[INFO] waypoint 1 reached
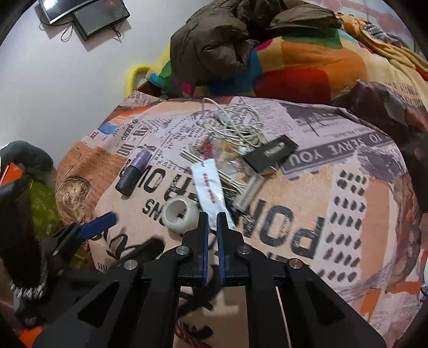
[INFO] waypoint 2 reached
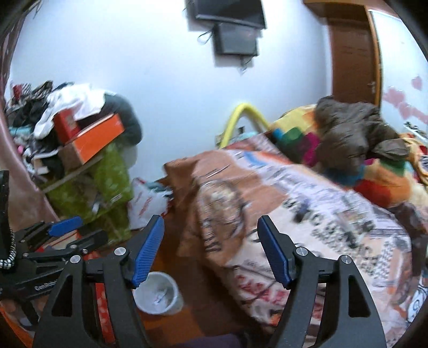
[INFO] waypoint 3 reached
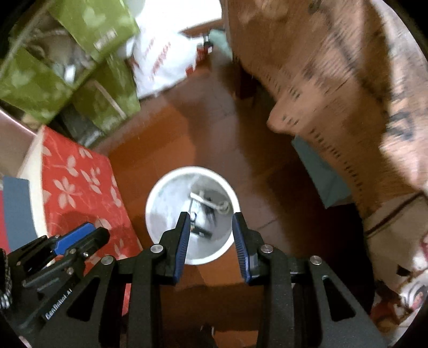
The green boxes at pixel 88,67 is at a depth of 26 cm.
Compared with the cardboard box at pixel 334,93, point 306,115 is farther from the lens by 3 cm.
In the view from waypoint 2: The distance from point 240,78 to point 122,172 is 117 cm.
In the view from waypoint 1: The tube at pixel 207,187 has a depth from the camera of 18 cm.
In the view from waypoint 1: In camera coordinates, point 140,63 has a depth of 101 cm.
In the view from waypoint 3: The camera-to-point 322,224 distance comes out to 39 cm.
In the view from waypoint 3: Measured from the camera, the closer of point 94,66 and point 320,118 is point 320,118.
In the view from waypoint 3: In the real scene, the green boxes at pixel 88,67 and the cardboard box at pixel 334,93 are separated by 50 cm, point to point.
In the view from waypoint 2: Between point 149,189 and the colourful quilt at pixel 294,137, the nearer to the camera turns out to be the colourful quilt at pixel 294,137.
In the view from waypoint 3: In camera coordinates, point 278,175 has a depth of 45 cm.
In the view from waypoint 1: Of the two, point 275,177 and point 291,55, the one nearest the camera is point 275,177.
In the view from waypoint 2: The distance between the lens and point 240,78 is 121 cm.
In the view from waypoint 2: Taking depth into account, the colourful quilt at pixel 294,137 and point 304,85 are 157 cm apart.
